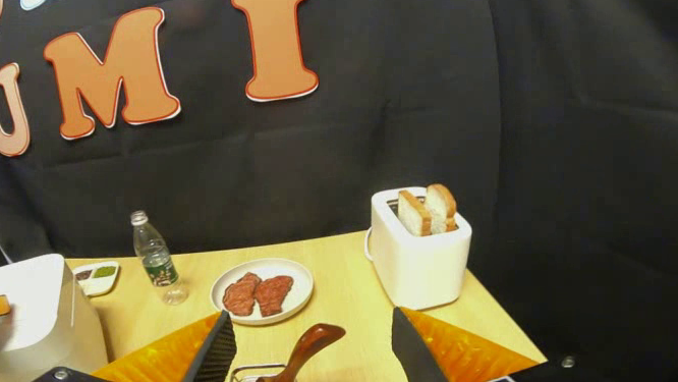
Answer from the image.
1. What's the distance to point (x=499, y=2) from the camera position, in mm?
Roughly 624 mm.
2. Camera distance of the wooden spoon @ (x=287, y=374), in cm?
Roughly 28.9 cm.
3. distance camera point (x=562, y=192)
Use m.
Roughly 0.624 m.
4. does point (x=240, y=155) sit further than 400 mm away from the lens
Yep.
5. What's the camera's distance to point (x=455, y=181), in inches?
Roughly 32.7 in.
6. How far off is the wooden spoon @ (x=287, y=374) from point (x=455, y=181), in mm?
Roughly 694 mm.
